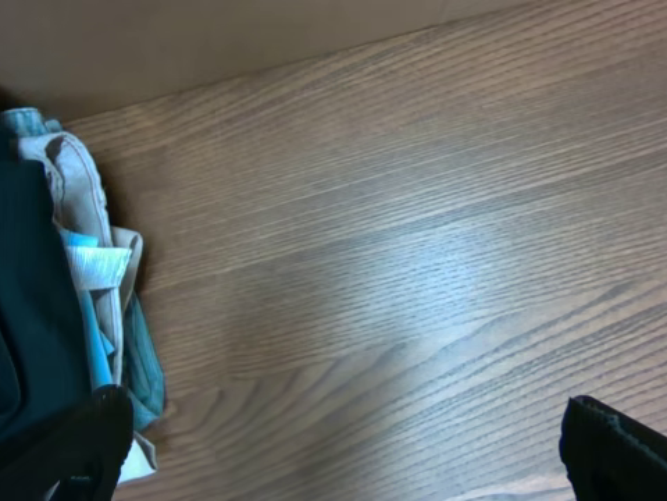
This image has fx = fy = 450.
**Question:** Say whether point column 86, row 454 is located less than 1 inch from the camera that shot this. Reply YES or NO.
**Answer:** NO.

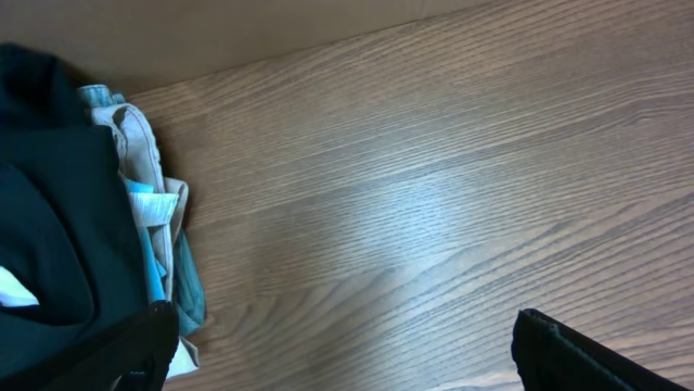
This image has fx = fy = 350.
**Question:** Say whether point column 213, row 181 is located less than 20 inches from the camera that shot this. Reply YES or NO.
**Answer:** YES.

